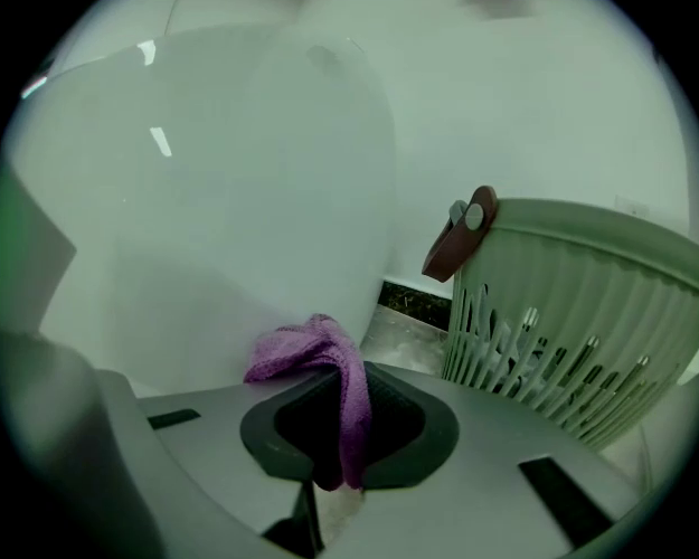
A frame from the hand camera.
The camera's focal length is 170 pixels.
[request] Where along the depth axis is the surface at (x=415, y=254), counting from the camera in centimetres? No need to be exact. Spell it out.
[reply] Forty-five centimetres.
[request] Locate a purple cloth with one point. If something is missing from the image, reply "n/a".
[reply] (x=318, y=350)
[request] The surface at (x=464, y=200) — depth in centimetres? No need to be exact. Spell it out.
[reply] Thirty-two centimetres.
